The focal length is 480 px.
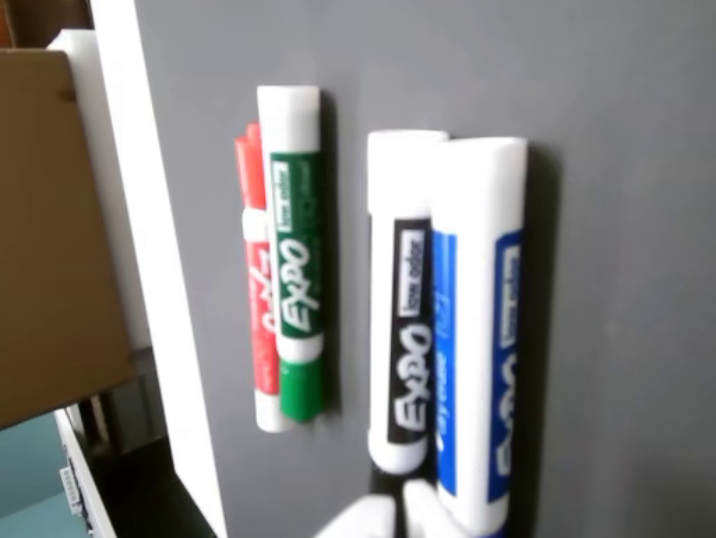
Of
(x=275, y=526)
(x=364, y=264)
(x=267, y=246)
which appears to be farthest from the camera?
(x=275, y=526)

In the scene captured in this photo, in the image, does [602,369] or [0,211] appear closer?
[602,369]

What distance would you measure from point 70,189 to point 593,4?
0.654 meters

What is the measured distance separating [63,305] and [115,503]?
2.796m

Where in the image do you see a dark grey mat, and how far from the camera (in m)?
(649, 84), 0.077 m

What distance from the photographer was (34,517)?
2.735 metres

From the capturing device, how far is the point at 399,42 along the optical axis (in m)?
0.119

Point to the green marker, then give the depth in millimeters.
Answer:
[296, 263], 160 millimeters

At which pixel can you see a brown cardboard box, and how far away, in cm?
[7,252], 57.7 cm

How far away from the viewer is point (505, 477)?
115mm

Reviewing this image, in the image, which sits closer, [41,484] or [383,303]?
[383,303]

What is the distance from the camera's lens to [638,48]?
0.077m

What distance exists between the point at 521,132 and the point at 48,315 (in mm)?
674

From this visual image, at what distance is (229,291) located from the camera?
25.7cm

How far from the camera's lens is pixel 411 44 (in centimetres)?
11.6

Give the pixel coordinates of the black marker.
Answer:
(401, 305)

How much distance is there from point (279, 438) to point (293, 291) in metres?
0.112

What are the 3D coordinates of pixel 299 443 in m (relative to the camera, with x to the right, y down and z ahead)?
(-0.027, 0.080, 0.226)

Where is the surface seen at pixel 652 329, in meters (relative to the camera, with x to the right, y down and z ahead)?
(0.053, 0.011, 0.086)

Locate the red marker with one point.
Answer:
(254,294)

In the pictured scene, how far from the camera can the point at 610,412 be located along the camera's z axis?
0.319ft

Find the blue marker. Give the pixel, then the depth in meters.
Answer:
(479, 336), 0.099 meters

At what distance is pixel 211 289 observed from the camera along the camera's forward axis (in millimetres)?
279
